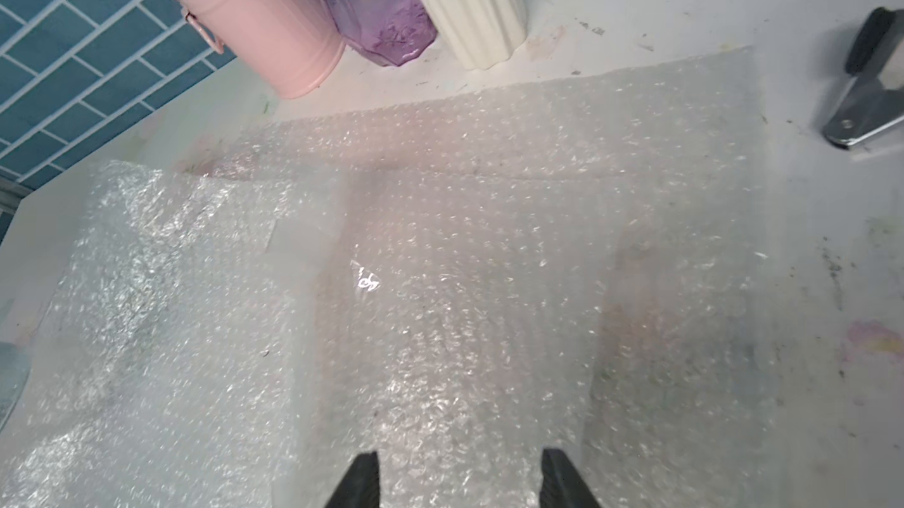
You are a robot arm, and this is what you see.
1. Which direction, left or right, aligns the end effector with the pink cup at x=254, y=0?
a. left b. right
a. left
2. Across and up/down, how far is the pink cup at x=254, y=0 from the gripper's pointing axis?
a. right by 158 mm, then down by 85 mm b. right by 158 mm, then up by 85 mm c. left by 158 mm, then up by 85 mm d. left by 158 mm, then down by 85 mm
c. left by 158 mm, then up by 85 mm
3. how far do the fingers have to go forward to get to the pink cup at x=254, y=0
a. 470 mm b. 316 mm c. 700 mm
b. 316 mm
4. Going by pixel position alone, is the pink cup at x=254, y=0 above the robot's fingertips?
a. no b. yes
b. yes
